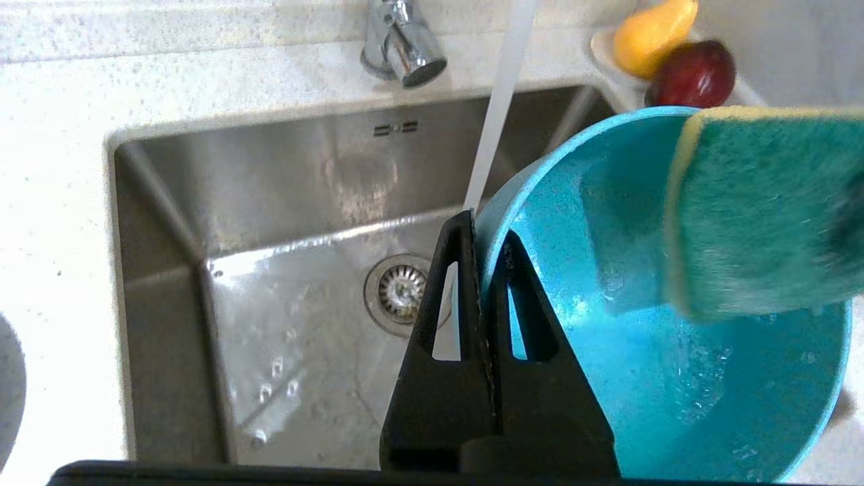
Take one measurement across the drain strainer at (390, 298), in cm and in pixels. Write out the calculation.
Physical size ≈ 10.6 cm
Endpoints: (382, 327), (404, 253)
Size in pixels = sqrt((404 - 382)^2 + (327 - 253)^2) = 77 px
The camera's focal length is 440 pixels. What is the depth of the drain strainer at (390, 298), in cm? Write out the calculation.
Depth = focal length * physical size / size in pixels = 440 * 10.6 / 77 = 60.6 cm
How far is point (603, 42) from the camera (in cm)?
50.2
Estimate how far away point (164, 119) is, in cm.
37.3
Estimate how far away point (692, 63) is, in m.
0.41
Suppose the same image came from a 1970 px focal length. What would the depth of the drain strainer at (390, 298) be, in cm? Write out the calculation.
Depth = focal length * physical size / size in pixels = 1970 * 10.6 / 77 = 271.2 cm
